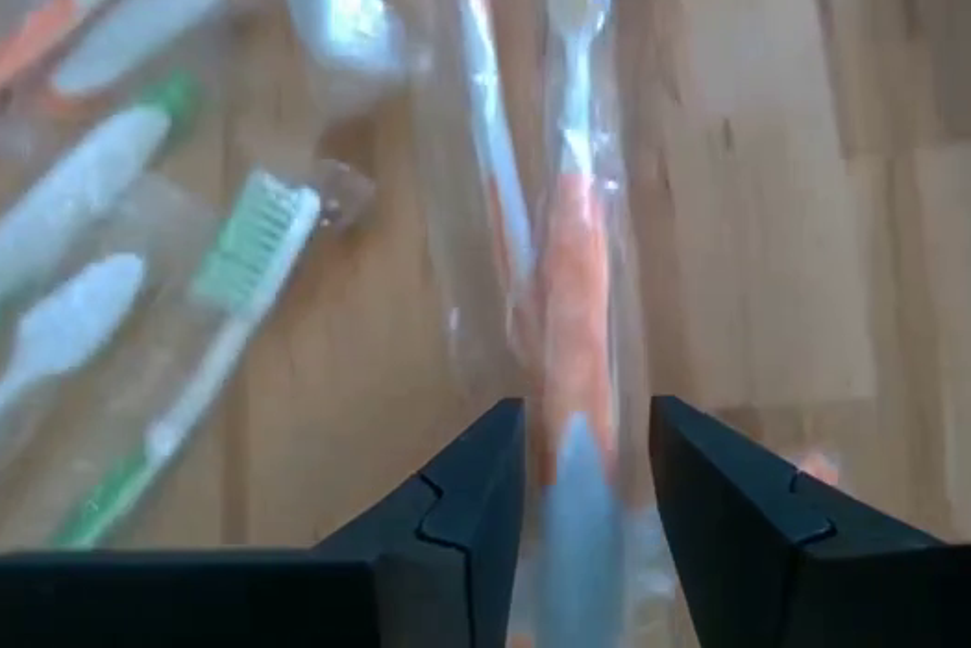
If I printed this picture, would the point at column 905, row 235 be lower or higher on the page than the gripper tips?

higher

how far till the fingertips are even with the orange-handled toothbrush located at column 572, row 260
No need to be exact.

about 2 cm

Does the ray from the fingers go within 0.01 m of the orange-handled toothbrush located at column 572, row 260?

nope

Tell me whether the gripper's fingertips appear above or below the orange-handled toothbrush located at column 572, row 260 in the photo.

below

